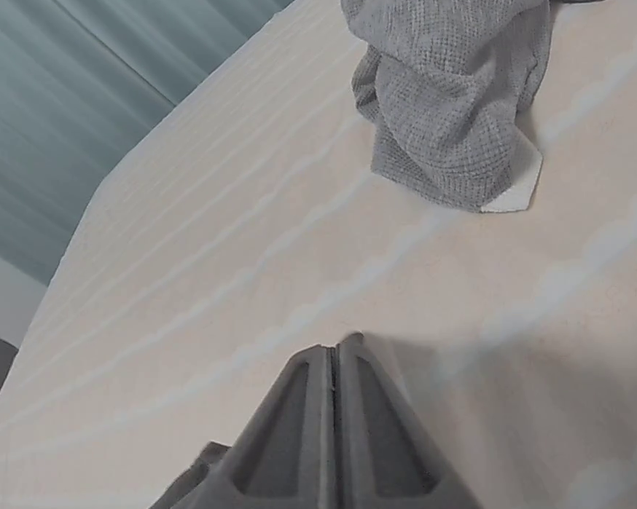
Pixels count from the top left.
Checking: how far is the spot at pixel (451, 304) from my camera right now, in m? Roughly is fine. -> 0.18 m
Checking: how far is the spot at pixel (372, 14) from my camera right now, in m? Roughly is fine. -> 0.20 m
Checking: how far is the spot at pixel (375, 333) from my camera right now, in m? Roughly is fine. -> 0.21 m
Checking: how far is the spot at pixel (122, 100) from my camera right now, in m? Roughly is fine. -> 1.32 m
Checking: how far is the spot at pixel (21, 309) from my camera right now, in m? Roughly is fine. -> 1.99 m
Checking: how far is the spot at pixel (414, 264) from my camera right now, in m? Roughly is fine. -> 0.21 m
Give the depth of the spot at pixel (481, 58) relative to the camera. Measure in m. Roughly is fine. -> 0.17 m
